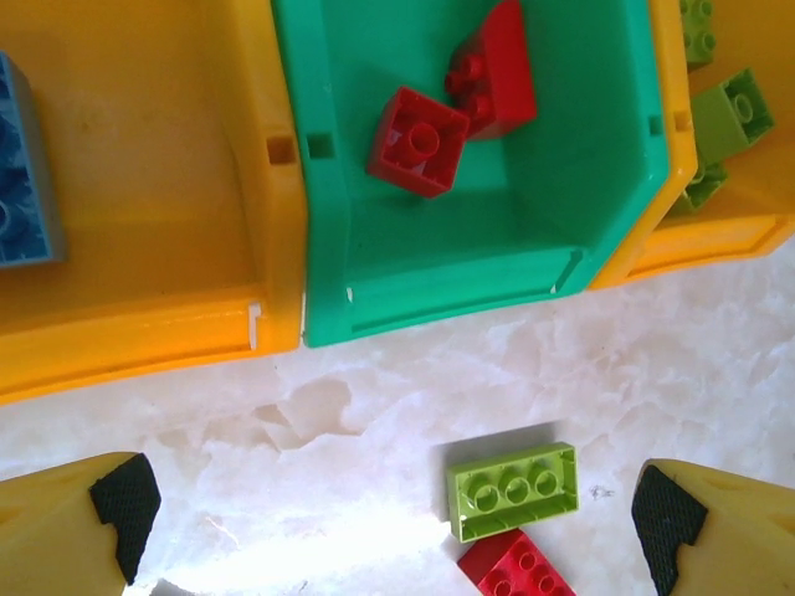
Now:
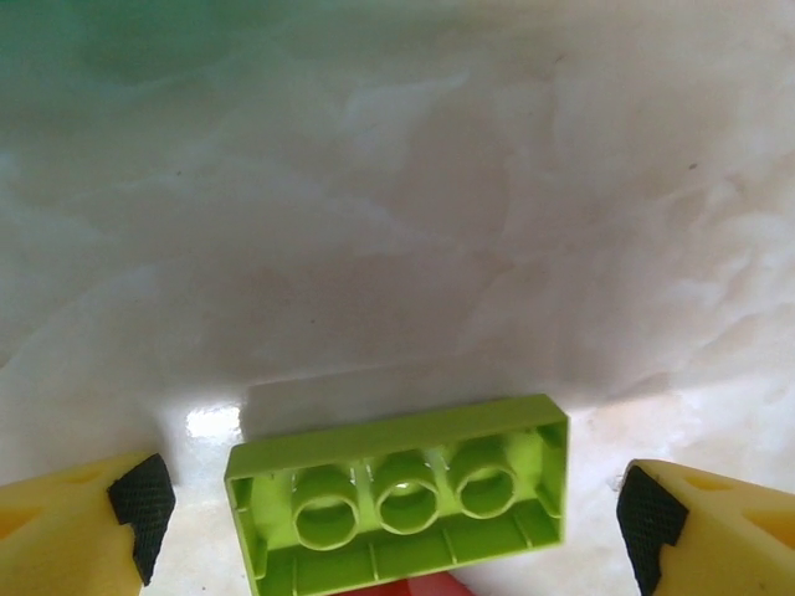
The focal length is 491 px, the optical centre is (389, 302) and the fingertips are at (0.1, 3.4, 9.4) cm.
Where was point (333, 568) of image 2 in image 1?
[488, 523]
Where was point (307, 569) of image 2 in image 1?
[478, 524]
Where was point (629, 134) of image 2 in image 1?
[579, 337]
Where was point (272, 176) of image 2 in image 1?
[463, 356]
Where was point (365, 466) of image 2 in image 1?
[497, 474]
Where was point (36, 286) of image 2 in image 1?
[380, 400]
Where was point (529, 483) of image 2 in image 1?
[560, 484]
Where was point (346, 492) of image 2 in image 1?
[493, 484]
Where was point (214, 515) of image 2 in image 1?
[431, 507]
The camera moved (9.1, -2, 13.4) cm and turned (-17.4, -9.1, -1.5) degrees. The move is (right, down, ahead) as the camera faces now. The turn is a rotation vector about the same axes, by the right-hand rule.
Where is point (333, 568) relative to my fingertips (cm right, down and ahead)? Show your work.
Match in image 1: (488, 523)
Lens distortion: small
Without the rotation = (488, 523) rotated by (17.4, 9.1, 1.5) degrees = (557, 369)
Disparity in x = 557 − 333 = 224 px
Pixels from centre = 557 − 389 = 168 px
Depth = (focal length × move right − pixels from centre × move ahead) / disparity = (491 × 9.1 − 168 × 13.4) / 224 = (4468.1 − 2251.2) / 224 = 2216.9 / 224 = 9.9 cm
Right of the camera = (x − centre x) × depth / focal length = (333 − 389) × 9.9 / 491 = -1.1 cm
Down from the camera = (y − centre y) × depth / focal length = (568 − 302) × 9.9 / 491 = 5.4 cm
Offset = (right, down, depth) − fingertips = (-1.1, 5.4, 9.9) − (0.1, 3.4, 9.4) = (-1.2, 2.0, 0.5) cm
Between the fingers? no
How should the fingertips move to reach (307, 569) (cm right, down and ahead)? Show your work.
Match in image 1: (478, 524)
Lens distortion: small
Without the rotation = (478, 524) rotated by (17.4, 9.1, 1.5) degrees = (547, 370)
Disparity in x = 547 − 307 = 240 px
Pixels from centre = 547 − 389 = 158 px
Depth = (focal length × move right − pixels from centre × move ahead) / disparity = (491 × 9.1 − 158 × 13.4) / 240 = (4468.1 − 2117.2) / 240 = 2350.9 / 240 = 9.8 cm
Right of the camera = (x − centre x) × depth / focal length = (307 − 389) × 9.8 / 491 = -1.6 cm
Down from the camera = (y − centre y) × depth / focal length = (569 − 302) × 9.8 / 491 = 5.3 cm
Offset = (right, down, depth) − fingertips = (-1.6, 5.3, 9.8) − (0.1, 3.4, 9.4) = (-1.7, 1.9, 0.4) cm
Between the fingers? no
